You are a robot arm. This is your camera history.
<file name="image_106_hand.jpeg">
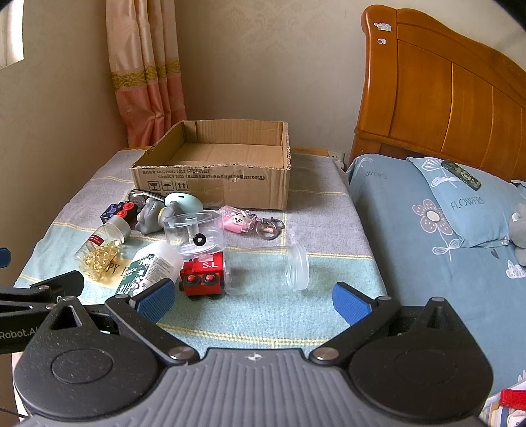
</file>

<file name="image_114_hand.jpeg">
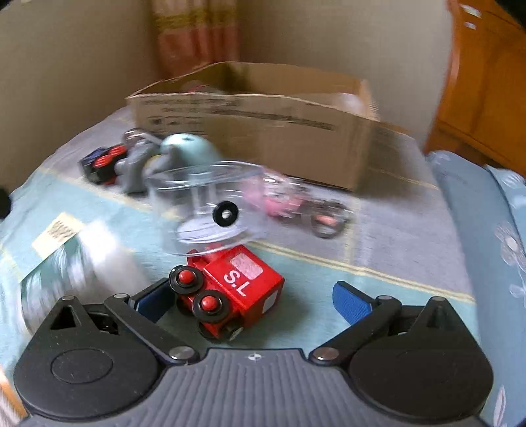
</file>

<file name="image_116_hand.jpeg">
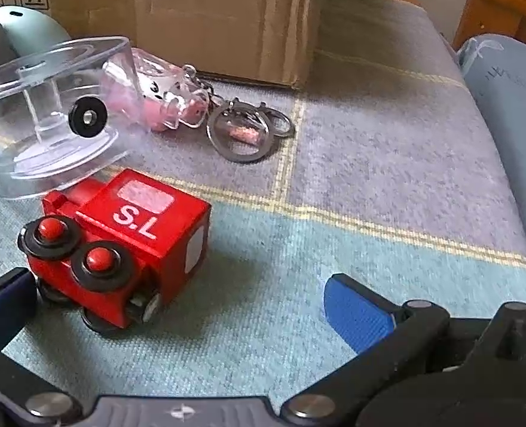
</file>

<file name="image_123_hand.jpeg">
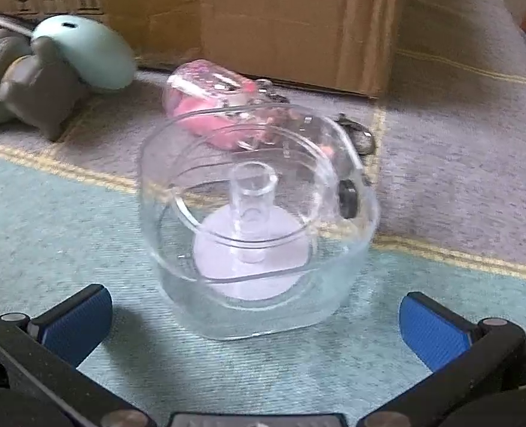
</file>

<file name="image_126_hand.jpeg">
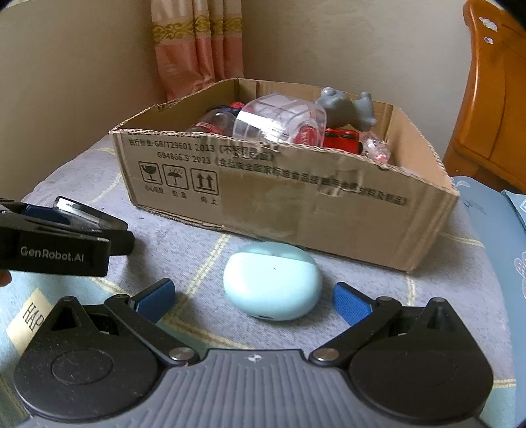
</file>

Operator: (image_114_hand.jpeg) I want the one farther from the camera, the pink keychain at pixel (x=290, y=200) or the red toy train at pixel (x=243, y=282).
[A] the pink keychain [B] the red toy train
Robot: A
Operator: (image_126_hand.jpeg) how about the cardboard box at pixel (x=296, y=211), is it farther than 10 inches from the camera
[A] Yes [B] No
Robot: B
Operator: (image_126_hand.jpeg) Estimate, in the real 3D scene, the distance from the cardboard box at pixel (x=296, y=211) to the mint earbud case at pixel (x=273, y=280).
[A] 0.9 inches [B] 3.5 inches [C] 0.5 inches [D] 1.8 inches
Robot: D
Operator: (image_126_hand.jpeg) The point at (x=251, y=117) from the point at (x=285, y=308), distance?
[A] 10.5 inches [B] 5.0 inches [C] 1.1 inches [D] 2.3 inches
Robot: B
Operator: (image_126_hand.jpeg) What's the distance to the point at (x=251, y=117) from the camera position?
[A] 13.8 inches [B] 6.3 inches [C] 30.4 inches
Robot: B
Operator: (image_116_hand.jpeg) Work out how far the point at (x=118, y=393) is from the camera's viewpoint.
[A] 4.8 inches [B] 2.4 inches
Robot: A
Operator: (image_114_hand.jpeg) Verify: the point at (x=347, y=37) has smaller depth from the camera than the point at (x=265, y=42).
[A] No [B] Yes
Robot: B
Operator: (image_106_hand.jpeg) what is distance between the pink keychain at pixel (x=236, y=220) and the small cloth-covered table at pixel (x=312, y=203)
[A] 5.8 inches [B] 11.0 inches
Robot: A
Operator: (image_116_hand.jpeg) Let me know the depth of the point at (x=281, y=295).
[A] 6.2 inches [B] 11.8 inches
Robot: A
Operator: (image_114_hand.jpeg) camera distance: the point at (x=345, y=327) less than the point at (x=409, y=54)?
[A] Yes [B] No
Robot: A
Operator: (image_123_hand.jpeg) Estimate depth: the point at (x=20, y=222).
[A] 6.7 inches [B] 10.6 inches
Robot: A
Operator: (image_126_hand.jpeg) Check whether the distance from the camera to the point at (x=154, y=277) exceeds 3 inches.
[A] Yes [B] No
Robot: A
